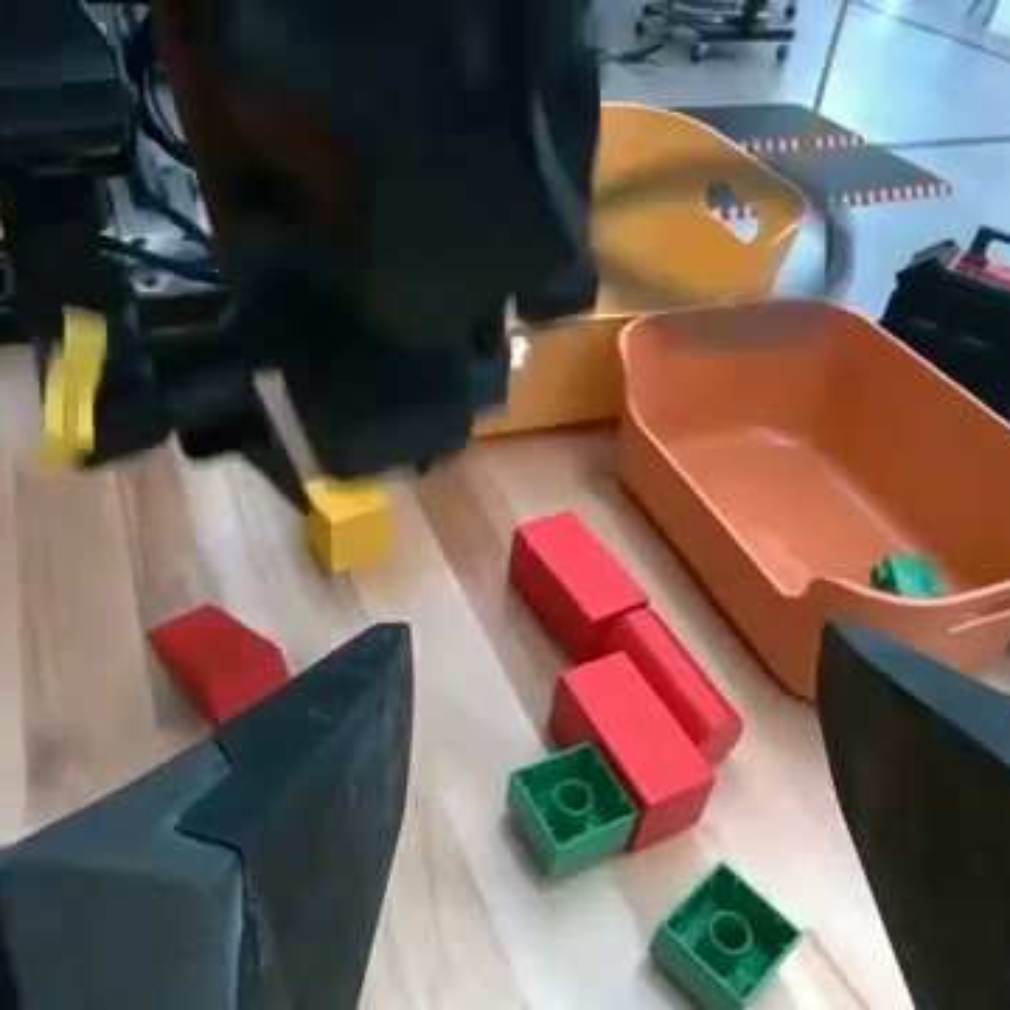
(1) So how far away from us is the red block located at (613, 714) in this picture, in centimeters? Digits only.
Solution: 32.1
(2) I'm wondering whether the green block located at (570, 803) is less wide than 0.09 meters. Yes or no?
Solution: Yes
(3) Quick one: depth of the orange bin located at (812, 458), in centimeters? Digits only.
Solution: 49.7
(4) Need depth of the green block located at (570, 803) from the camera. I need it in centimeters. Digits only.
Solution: 31.2
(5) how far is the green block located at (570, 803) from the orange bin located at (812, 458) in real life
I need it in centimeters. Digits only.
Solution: 26.6
